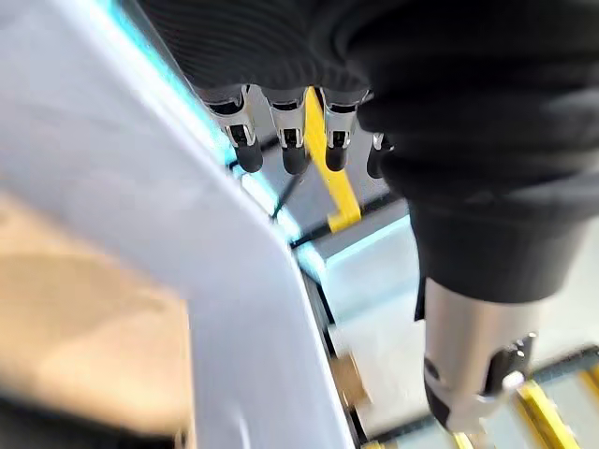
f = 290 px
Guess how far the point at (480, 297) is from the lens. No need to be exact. 6 centimetres
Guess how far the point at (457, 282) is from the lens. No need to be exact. 6 centimetres
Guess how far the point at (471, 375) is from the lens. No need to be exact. 7 centimetres
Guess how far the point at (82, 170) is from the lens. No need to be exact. 19 centimetres
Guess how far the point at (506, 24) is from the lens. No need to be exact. 4 centimetres
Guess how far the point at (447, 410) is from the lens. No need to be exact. 8 centimetres
